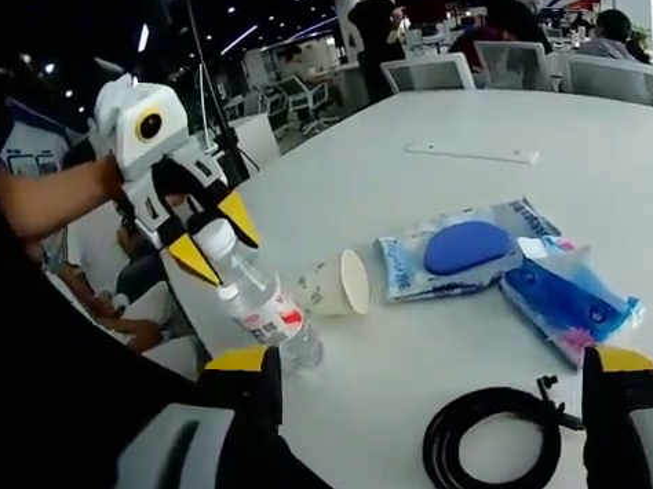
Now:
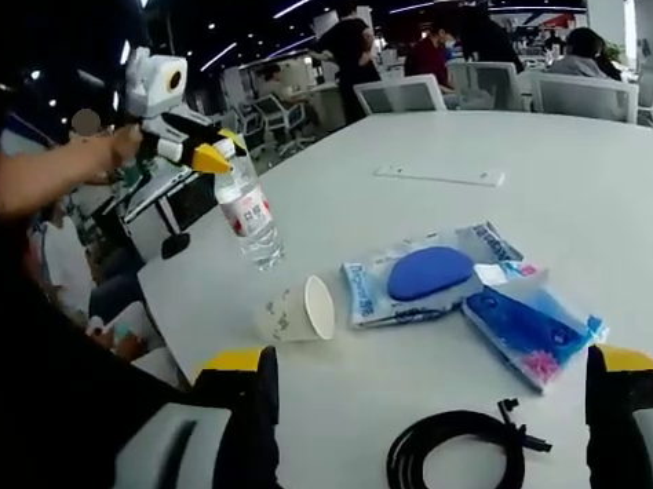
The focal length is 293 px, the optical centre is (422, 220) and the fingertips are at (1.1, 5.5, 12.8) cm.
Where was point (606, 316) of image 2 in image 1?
[642, 295]
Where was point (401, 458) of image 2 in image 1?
[436, 436]
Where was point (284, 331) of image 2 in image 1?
[317, 305]
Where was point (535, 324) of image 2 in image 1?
[574, 300]
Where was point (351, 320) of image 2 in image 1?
[387, 294]
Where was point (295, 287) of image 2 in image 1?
[329, 261]
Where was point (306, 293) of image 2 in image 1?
[341, 267]
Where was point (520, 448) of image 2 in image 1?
[556, 427]
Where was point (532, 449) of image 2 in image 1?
[569, 428]
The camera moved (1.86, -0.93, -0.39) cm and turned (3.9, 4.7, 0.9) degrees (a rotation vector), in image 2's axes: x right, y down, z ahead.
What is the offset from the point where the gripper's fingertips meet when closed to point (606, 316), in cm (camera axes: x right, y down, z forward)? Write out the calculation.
Same point in image 1: (642, 295)
Lens distortion: too large to triangulate
Depth ≈ 28.4 cm
Right of the camera ≈ 21.8 cm
Down from the camera ≈ 11.3 cm
From the fingertips = (right, down, depth) − fingertips = (21.8, 11.3, 28.4) − (1.1, 5.5, 12.8) = (20.7, 5.8, 15.6) cm
Between the fingers? no
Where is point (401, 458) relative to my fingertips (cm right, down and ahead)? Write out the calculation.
Same point in image 1: (436, 436)
Lens distortion: too large to triangulate
Depth ≈ 18.6 cm
Right of the camera ≈ -1.8 cm
Down from the camera ≈ 20.0 cm
From the fingertips = (right, down, depth) − fingertips = (-1.8, 20.0, 18.6) − (1.1, 5.5, 12.8) = (-2.9, 14.5, 5.8) cm
Between the fingers? no
